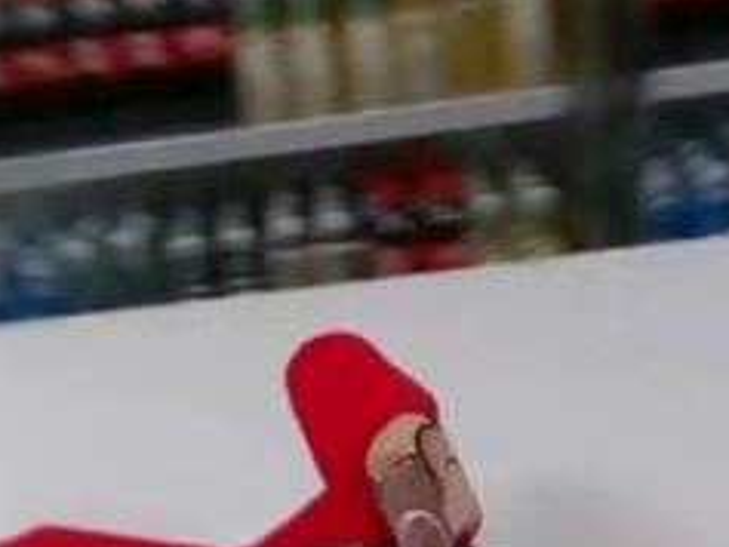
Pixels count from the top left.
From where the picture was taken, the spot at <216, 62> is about 138.3 cm away.
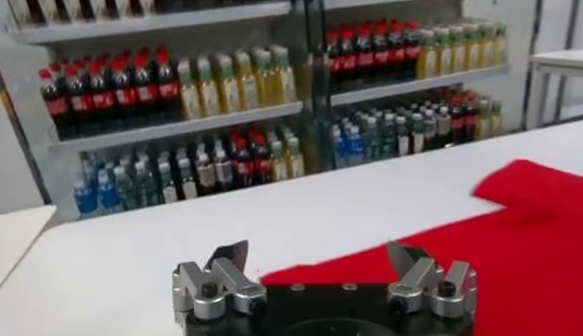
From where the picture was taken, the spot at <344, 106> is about 169.4 cm away.
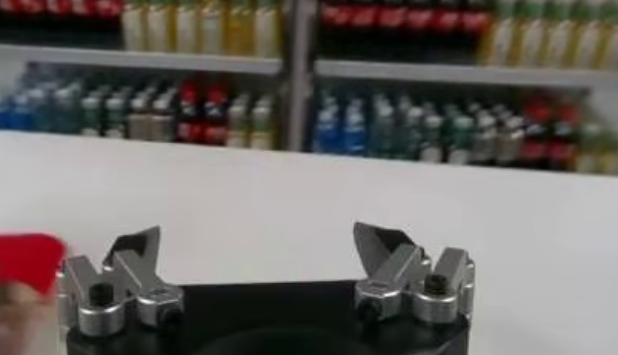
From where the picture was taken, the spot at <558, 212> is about 52.3 cm away.
